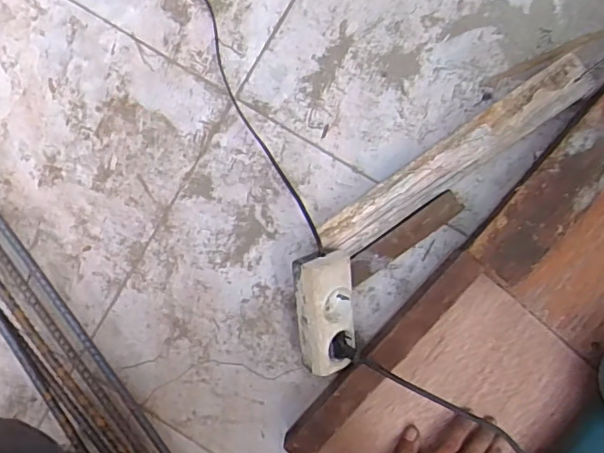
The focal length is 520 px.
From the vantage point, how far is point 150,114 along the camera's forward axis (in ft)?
2.185

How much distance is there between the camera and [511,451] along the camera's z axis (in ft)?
2.020

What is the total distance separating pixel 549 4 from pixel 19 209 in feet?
2.370

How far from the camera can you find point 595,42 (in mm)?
654

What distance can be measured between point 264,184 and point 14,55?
0.367 meters

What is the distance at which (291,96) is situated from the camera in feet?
2.178

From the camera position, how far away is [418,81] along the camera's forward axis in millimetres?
661

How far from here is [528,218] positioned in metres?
0.598

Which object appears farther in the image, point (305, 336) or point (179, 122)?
point (179, 122)

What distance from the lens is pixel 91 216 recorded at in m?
0.669

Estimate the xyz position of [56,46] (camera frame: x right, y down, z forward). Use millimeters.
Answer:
(-319, -234, 668)

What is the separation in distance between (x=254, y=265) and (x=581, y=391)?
1.325 feet

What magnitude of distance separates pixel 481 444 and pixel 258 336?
0.952ft

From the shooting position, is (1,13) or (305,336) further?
(1,13)

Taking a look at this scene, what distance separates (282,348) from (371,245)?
0.572 feet

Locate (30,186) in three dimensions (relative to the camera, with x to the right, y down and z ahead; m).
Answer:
(-0.352, -0.052, 0.668)

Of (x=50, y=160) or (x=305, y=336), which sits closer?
(x=305, y=336)

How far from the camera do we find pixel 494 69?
65.9 cm

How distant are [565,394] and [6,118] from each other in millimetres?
767

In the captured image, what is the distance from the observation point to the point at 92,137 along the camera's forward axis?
2.190 feet

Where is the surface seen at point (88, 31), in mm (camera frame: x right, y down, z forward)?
(-277, -253, 668)
